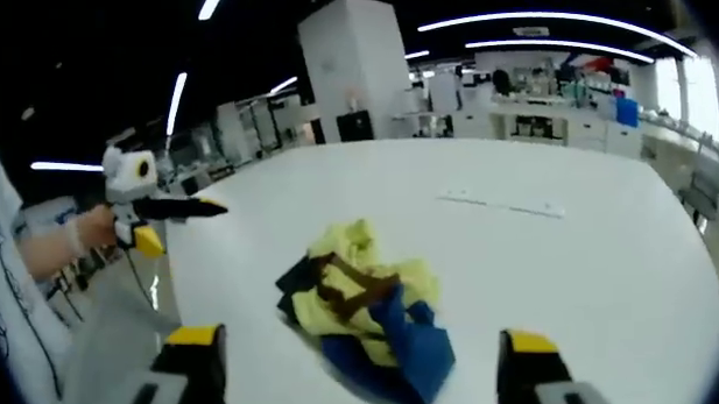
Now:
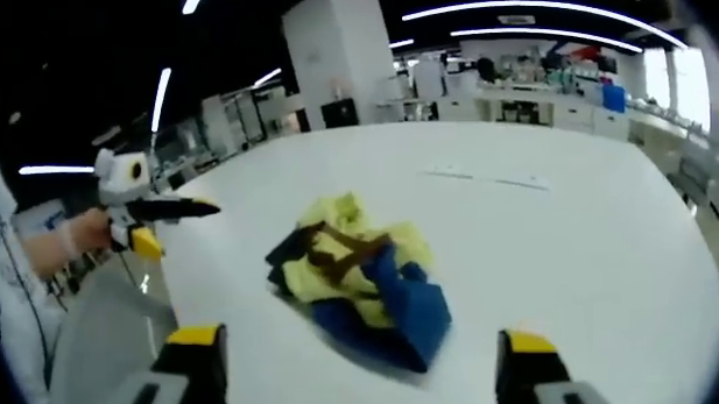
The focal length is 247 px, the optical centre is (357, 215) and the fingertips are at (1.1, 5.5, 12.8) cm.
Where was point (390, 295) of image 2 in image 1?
[396, 338]
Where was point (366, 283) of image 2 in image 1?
[373, 325]
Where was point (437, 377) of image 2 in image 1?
out of view
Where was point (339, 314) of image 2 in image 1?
[347, 351]
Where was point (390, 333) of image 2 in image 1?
[395, 373]
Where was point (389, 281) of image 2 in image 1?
[396, 323]
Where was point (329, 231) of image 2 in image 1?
[339, 264]
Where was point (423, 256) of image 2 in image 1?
[431, 293]
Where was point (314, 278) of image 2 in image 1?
[322, 313]
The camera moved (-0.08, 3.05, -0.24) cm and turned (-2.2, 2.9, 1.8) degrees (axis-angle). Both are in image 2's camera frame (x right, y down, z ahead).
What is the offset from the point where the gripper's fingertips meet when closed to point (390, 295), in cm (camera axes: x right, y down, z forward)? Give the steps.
Same point in image 1: (396, 338)
Lens distortion: too large to triangulate
Depth by eye ~ 19.5 cm
Right of the camera ~ 2.7 cm
Down from the camera ~ 6.5 cm
Offset = (right, down, depth) - fingertips = (2.7, 6.5, 19.5) - (1.1, 5.5, 12.8) = (1.6, 1.0, 6.7) cm
Between the fingers? no
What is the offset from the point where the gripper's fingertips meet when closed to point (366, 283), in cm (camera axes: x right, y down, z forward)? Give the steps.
Same point in image 1: (373, 325)
Lens distortion: too large to triangulate
Depth by eye ~ 21.6 cm
Right of the camera ~ 0.8 cm
Down from the camera ~ 6.1 cm
Offset = (right, down, depth) - fingertips = (0.8, 6.1, 21.6) - (1.1, 5.5, 12.8) = (-0.3, 0.6, 8.8) cm
Between the fingers? no
